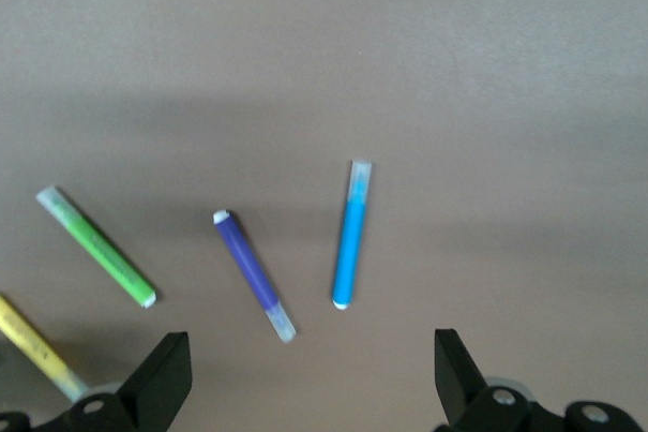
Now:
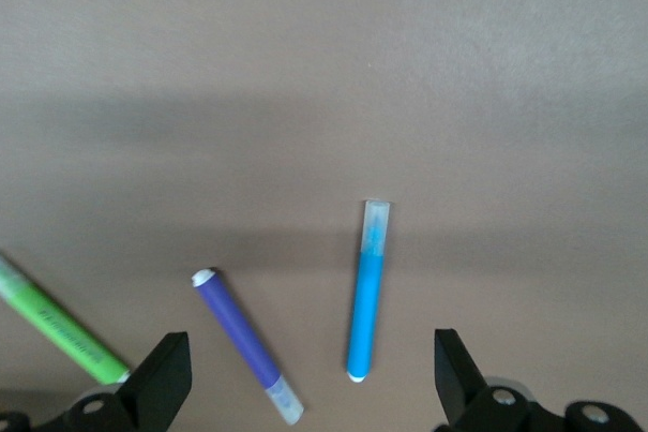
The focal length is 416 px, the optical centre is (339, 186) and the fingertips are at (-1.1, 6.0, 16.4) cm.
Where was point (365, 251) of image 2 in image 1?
[351, 200]
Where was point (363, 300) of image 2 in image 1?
[347, 241]
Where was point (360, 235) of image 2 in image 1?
[347, 188]
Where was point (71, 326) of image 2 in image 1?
[113, 253]
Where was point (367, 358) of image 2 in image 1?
[350, 290]
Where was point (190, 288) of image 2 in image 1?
[210, 225]
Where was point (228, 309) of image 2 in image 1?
[240, 242]
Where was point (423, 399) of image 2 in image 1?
[395, 328]
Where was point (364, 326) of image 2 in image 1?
[348, 261]
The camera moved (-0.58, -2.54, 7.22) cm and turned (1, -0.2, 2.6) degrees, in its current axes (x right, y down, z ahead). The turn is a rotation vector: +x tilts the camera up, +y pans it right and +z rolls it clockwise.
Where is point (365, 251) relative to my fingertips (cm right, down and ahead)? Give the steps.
Match in image 1: (351, 200)
Lens distortion: small
Without the rotation = (351, 200) rotated by (-1, 0.2, -2.6) degrees = (353, 207)
Shift in y = 207 − 251 = -44 px
Pixels from centre = 207 − 186 = 21 px
Depth = (focal length × move down − pixels from centre × move ahead) / shift = (416 × (-2.54) − 21 × 7.22) / (-44) = (-1056.64 − 151.62) / (-44) = -1208.26 / (-44) = 27.5 cm
Right of the camera = (x − centre x) × depth / focal length = (365 − 339) × 27.5 / 416 = 1.7 cm
Down from the camera = (y − centre y) × depth / focal length = (251 − 186) × 27.5 / 416 = 4.3 cm
Offset = (right, down, depth) − fingertips = (1.7, 4.3, 27.5) − (-1.1, 6.0, 16.4) = (2.8, -1.7, 11.1) cm
Is that point where the fingertips would close? no
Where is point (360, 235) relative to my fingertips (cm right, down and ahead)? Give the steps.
Match in image 1: (347, 188)
Lens distortion: small
Without the rotation = (347, 188) rotated by (-1, 0.2, -2.6) degrees = (349, 195)
Shift in y = 195 − 235 = -40 px
Pixels from centre = 195 − 186 = 9 px
Depth = (focal length × move down − pixels from centre × move ahead) / shift = (416 × (-2.54) − 9 × 7.22) / (-40) = (-1056.64 − 64.98) / (-40) = -1121.62 / (-40) = 28.0 cm
Right of the camera = (x − centre x) × depth / focal length = (360 − 339) × 28.0 / 416 = 1.4 cm
Down from the camera = (y − centre y) × depth / focal length = (235 − 186) × 28.0 / 416 = 3.3 cm
Offset = (right, down, depth) − fingertips = (1.4, 3.3, 28.0) − (-1.1, 6.0, 16.4) = (2.5, -2.7, 11.6) cm
Is that point where the fingertips would close? no
